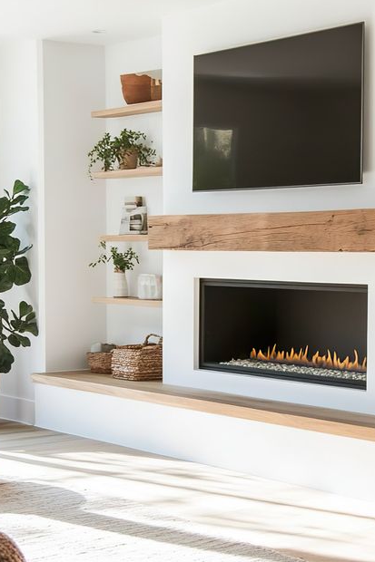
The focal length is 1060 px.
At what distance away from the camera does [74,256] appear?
7.37 metres

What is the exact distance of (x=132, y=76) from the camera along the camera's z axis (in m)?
6.91

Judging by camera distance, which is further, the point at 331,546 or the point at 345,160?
the point at 345,160

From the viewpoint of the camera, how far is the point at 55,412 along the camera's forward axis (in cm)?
692

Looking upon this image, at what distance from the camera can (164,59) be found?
252 inches

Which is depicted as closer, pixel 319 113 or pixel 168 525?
pixel 168 525

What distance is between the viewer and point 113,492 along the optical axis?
5.07 metres

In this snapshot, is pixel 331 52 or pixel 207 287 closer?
pixel 331 52

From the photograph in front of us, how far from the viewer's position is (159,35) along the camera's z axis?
23.0 ft

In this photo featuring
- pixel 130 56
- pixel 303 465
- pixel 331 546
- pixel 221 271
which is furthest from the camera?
pixel 130 56

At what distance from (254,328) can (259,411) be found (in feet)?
3.13

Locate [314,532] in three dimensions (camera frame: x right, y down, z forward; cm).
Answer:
(52, 104, 433)

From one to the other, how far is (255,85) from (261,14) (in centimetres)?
40

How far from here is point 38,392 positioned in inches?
277

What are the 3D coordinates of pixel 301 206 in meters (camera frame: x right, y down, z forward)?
(0.60, -0.39, 5.58)

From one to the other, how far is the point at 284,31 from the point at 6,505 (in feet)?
9.22

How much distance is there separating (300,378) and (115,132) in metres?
2.55

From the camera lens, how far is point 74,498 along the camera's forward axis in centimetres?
495

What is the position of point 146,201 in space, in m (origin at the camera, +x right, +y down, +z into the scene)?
(-0.27, -0.54, 7.20)

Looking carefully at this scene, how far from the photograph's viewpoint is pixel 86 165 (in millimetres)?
7382

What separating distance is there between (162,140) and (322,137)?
5.65 feet

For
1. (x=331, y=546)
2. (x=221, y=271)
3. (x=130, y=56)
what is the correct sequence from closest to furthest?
1. (x=331, y=546)
2. (x=221, y=271)
3. (x=130, y=56)

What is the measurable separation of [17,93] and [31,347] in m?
1.76
